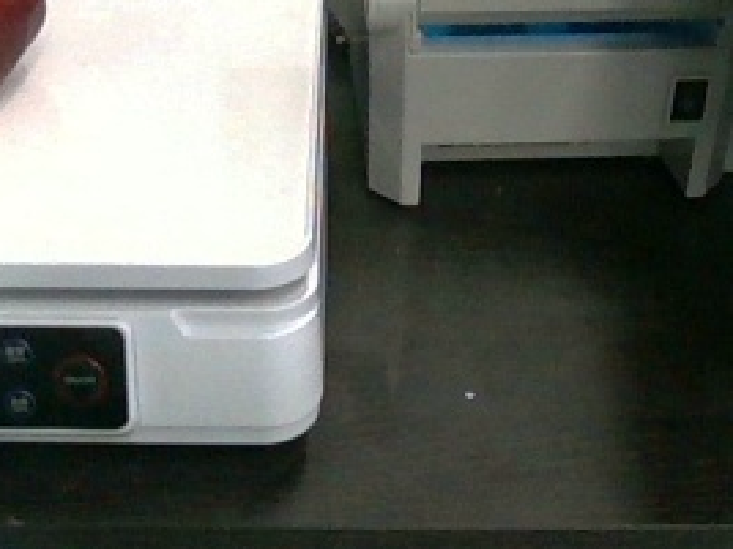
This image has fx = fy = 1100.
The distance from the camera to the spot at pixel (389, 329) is 46.4 cm.
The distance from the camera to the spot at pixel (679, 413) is 42.7 cm.
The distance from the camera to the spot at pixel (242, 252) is 35.3 cm.
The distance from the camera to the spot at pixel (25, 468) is 39.0 cm.
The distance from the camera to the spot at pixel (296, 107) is 43.8 cm.
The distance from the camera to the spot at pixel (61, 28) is 49.7 cm.
